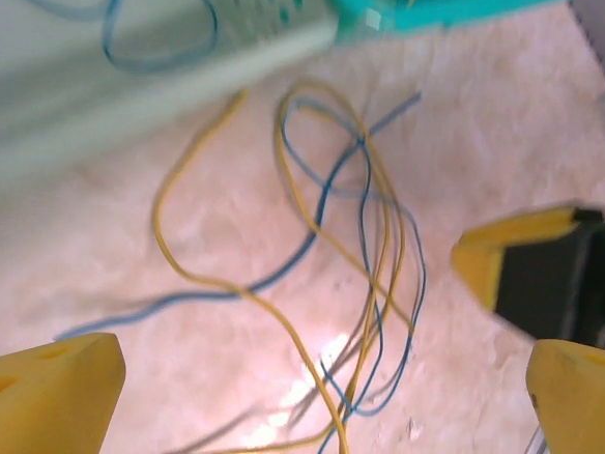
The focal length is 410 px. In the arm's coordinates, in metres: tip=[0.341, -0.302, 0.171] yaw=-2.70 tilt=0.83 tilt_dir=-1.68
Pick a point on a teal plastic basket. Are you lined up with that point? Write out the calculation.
Teal plastic basket: pixel (381, 2)
Where the gripper would land if lowered vertically: (189, 324)
Offset right in the image ≈ 0.050 m
Offset up in the image ≈ 0.142 m
Image right, in the arm's axes = (cos(yaw), sin(yaw)) = (cos(-2.70), sin(-2.70)) = (-0.904, -0.427)
Image up, in the arm's axes = (-sin(yaw), cos(yaw)) = (0.427, -0.904)
Move = offset right × image right + offset up × image up = 0.050 × (-0.904, -0.427) + 0.142 × (0.427, -0.904) = (0.015, -0.150) m
Goal = tip + move = (0.341, -0.302) + (0.015, -0.150) = (0.356, -0.452) m
Length of the move = √(0.015² + (-0.150)²) = 0.151 m
Lined up (within 0.02 m)? 0.151 ≥ 0.02, so no
